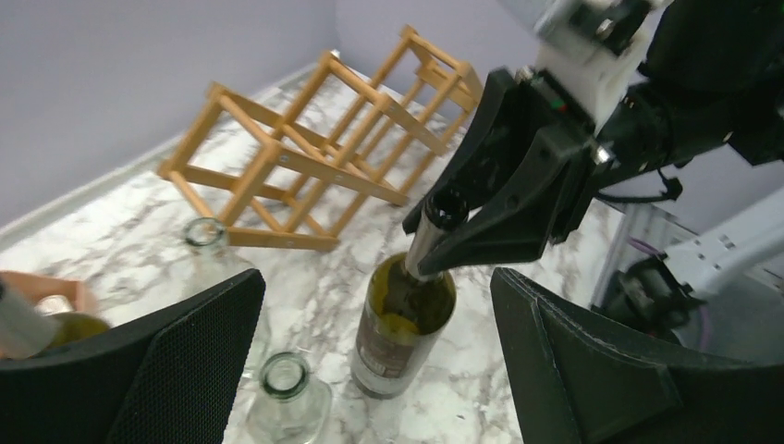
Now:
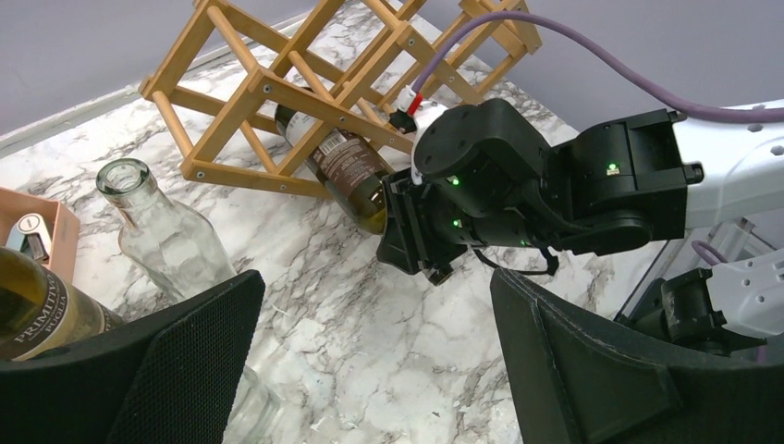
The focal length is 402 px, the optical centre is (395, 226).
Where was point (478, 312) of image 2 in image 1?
[477, 322]
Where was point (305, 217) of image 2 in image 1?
[310, 264]
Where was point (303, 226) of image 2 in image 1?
[309, 271]
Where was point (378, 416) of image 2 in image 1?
[411, 428]
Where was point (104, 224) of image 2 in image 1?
[121, 297]
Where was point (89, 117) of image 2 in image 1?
[86, 201]
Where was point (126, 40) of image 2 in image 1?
[118, 127]
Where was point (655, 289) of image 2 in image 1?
[614, 279]
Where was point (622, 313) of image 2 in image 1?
[594, 304]
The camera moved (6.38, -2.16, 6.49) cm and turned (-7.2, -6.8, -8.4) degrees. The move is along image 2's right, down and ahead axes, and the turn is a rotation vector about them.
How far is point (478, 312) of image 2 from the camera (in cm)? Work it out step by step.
Match in image 1: (477, 322)
Lens distortion: small
Without the rotation = (477, 322) rotated by (7.2, 6.8, 8.4) degrees = (514, 286)
Parallax in x = 514 - 478 = 36 px
Pixels from centre = 514 - 395 = 119 px
Depth = (focal length * move right - pixels from centre * move ahead) / parallax = (402 * 6.38 - 119 * 6.49) / 36 = (2564.76 - 772.31) / 36 = 1792.45 / 36 = 49.8 cm
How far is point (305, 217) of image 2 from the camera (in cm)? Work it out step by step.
Match in image 1: (310, 264)
Lens distortion: small
Without the rotation = (310, 264) rotated by (7.2, 6.8, 8.4) degrees = (358, 204)
Parallax in x = 358 - 305 = 53 px
Pixels from centre = 358 - 395 = -37 px
Depth = (focal length * move right - pixels from centre * move ahead) / parallax = (402 * 6.38 - (-37) * 6.49) / 53 = (2564.76 - (-240.13)) / 53 = 2804.89 / 53 = 52.9 cm
